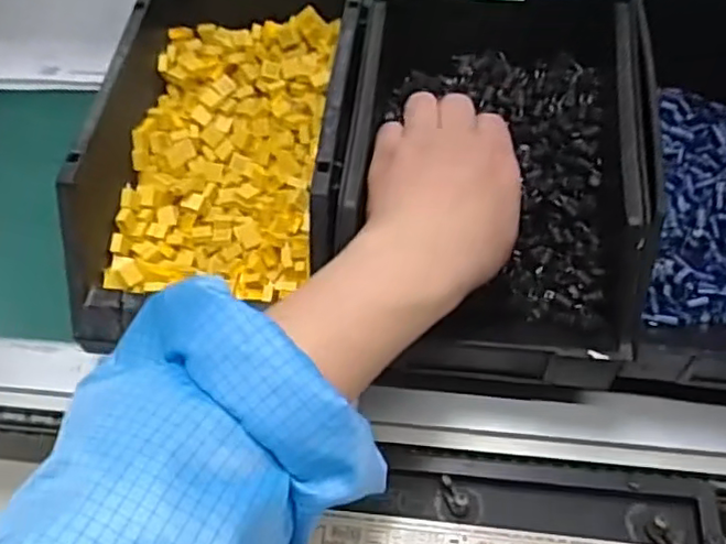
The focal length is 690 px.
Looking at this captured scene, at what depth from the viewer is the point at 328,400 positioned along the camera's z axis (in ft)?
0.803

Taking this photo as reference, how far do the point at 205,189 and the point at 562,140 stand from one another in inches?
8.99

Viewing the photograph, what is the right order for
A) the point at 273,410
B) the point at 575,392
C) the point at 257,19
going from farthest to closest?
the point at 257,19, the point at 575,392, the point at 273,410

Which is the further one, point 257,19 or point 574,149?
point 257,19

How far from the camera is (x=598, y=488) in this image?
1.205ft

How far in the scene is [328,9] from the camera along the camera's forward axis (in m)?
0.465

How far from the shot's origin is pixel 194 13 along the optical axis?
486 millimetres

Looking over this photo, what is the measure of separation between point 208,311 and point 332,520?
170 mm

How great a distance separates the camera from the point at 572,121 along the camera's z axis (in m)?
0.420

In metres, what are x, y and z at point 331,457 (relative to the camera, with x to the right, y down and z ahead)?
(-0.012, 0.068, 0.252)

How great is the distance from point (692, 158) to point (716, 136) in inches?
0.94

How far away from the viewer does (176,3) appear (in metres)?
0.482

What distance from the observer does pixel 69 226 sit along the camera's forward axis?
38.2cm

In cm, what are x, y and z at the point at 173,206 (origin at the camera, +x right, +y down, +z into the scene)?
(-12.3, -4.2, 44.7)

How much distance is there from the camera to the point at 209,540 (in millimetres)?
217

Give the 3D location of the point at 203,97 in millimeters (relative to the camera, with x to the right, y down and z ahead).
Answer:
(-109, -118, 472)

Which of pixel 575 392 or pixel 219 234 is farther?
pixel 219 234

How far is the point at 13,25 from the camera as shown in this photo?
665 millimetres

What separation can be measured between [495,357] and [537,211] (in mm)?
96

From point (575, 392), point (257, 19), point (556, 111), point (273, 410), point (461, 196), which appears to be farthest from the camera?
point (257, 19)

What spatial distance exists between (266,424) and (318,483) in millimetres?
34

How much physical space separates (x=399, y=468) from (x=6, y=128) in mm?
447

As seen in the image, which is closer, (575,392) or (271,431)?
(271,431)
